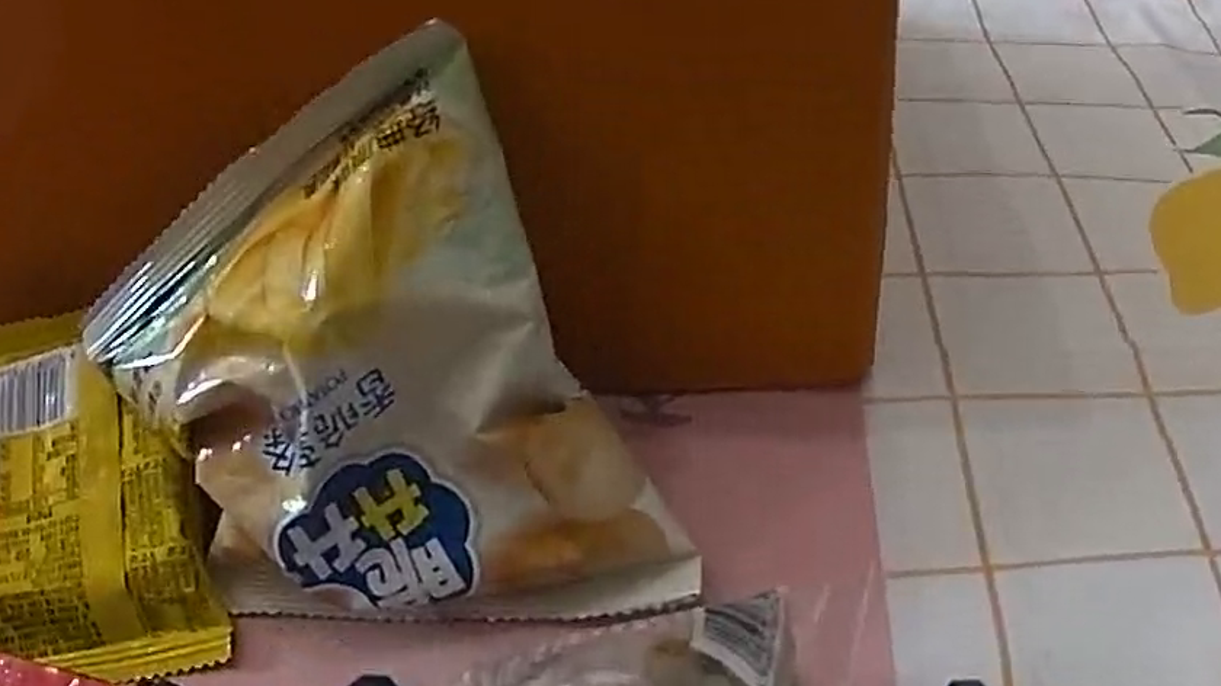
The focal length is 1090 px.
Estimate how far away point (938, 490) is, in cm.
22.4
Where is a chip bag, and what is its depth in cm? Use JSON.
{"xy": [345, 335], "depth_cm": 17.8}
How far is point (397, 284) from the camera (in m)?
0.179
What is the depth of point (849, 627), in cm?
20.2
